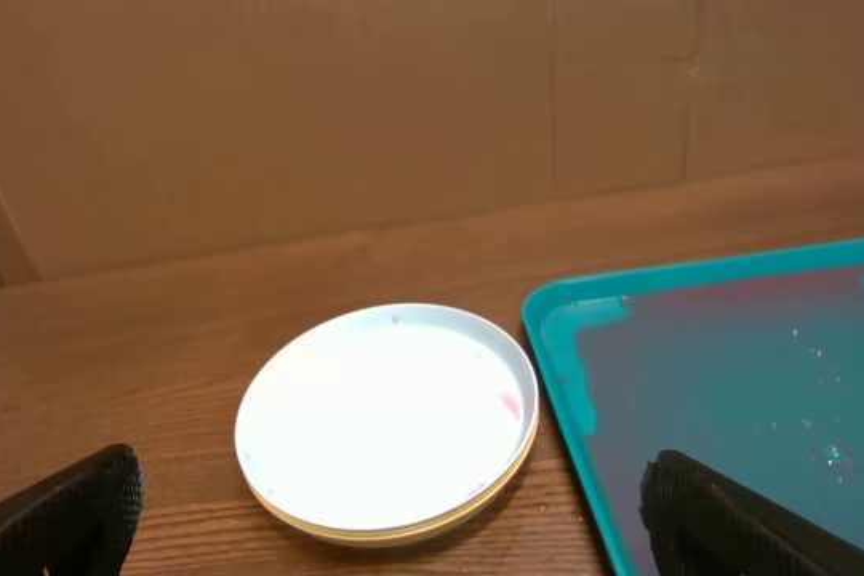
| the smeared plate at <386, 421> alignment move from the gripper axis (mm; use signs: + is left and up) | (+5, -149) |
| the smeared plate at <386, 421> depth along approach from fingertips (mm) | 190 |
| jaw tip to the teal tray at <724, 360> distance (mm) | 321 |
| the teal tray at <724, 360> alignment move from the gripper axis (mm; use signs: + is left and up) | (-214, -116) |
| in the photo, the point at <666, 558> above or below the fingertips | below |
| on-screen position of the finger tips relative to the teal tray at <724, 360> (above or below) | below |
